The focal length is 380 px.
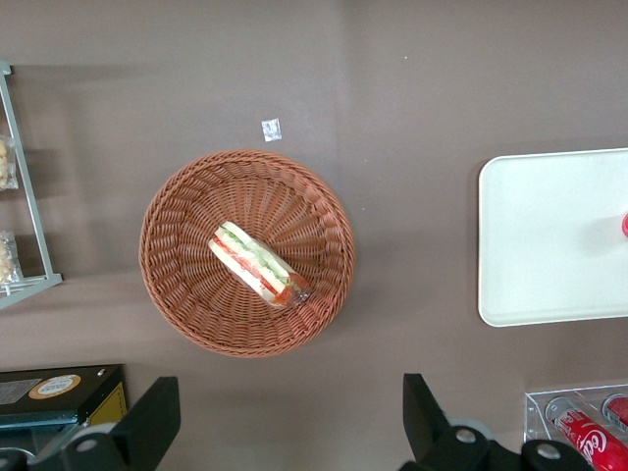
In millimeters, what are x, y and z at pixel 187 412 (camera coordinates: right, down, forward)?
(-212, 282, 622)

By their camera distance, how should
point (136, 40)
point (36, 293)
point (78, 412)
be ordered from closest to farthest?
point (78, 412), point (136, 40), point (36, 293)

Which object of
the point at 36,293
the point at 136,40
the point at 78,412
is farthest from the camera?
the point at 36,293

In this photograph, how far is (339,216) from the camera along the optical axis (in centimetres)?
51.8

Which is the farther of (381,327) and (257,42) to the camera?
(381,327)

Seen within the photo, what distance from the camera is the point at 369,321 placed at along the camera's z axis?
0.60 metres

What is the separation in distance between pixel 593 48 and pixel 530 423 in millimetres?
594

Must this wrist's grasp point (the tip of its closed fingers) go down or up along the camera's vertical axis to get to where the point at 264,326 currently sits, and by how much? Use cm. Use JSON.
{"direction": "down", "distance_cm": 7.7}

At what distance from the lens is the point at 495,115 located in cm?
55.4

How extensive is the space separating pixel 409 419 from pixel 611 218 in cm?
62.3

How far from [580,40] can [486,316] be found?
424 mm

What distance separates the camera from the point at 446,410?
2.080ft

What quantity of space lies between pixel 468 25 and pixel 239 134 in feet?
1.18

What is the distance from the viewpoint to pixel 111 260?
0.58 metres

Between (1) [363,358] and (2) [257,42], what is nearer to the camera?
(2) [257,42]

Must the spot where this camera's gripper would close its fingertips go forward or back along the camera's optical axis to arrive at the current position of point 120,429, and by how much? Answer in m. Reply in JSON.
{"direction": "back", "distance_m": 0.052}

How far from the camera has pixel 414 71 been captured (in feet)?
1.78

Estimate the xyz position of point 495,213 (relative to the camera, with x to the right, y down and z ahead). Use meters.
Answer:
(0.270, -0.042, 0.576)

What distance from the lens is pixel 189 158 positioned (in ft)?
1.82

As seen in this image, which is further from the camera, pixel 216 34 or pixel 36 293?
pixel 36 293

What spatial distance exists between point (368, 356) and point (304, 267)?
0.18m

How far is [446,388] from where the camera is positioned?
62.6cm

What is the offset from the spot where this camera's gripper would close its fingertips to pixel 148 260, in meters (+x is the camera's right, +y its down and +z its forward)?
(-0.220, -0.026, 0.359)

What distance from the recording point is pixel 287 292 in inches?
18.48

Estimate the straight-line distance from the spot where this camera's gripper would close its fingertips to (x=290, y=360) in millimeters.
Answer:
469

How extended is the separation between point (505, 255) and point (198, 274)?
0.47 m

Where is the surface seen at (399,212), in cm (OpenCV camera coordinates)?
(12.5, -4.3, 57.5)
